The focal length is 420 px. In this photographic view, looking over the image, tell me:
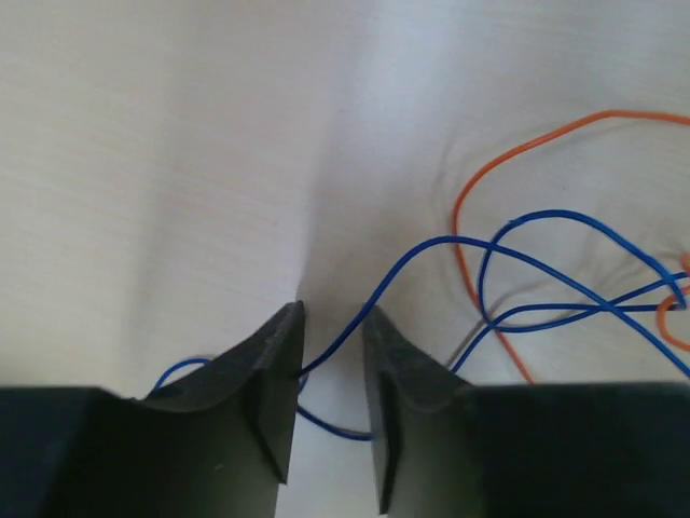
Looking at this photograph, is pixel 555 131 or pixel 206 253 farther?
pixel 206 253

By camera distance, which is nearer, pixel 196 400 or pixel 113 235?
pixel 196 400

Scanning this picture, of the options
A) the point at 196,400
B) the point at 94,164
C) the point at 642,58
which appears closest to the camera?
the point at 196,400

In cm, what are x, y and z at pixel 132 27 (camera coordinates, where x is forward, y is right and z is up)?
(14.2, -7.4, 8.1)

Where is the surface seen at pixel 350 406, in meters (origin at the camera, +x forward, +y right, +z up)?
(0.158, 0.001, -0.053)

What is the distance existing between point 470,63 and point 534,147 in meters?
0.033

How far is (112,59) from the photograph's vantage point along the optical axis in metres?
0.145

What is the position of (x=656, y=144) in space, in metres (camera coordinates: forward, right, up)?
(0.126, 0.093, 0.037)

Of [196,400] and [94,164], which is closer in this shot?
[196,400]

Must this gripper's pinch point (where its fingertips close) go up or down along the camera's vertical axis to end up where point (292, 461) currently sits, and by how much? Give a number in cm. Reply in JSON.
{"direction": "down", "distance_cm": 6.1}

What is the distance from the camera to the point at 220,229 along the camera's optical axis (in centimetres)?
15.1

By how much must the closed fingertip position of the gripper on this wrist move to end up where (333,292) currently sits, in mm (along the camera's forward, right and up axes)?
(0, 1, 6)

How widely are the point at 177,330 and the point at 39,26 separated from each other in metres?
0.118

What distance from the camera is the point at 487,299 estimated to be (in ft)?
0.468

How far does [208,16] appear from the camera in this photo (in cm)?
13.8

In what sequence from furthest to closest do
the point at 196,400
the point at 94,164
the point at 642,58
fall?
1. the point at 94,164
2. the point at 642,58
3. the point at 196,400

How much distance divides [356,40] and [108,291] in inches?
5.10

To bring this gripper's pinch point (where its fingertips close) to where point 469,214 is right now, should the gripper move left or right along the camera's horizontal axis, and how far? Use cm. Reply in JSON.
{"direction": "right", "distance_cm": 4.6}

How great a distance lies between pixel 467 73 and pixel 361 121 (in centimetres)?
3.6

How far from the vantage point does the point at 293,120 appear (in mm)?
140

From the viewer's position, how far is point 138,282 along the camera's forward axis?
16.0 centimetres

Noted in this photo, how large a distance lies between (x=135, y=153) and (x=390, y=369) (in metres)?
0.123

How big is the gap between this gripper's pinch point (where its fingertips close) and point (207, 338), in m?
0.051

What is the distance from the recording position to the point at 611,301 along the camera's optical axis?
137mm

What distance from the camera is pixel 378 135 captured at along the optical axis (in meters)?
0.137

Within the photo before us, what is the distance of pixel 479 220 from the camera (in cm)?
13.8

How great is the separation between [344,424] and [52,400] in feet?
0.449
